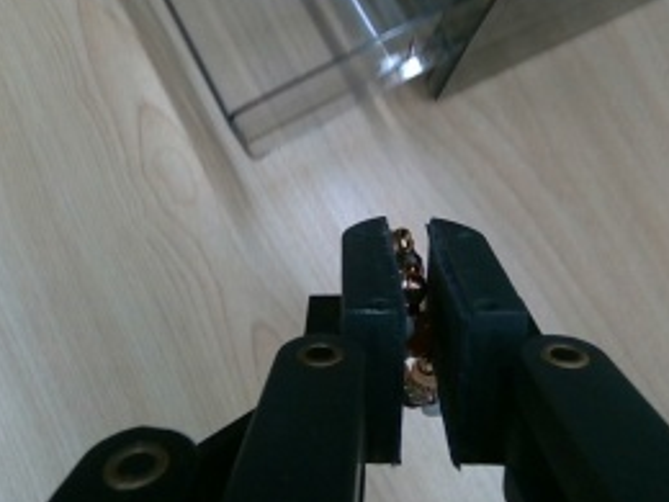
In terms of distance from the camera, by what margin does the surface at (9, 93) exceed the surface at (376, 415) in millimetres? Just the number.
Answer: 139
Compute the depth of the surface at (441, 91) in camera coordinates. Report lengths in millimetres. Just the number.
Answer: 221
Give me the direct distance from the surface at (436, 145) to the surface at (441, 91). Report lengths in millimetres. Just the number.
Answer: 22
camera to the surface at (649, 73) distance pls
Report lengths in millimetres. Just the number.
Answer: 240
For this image, determine the depth of the surface at (297, 45). Report lengths in millimetres. Just the number.
Answer: 230
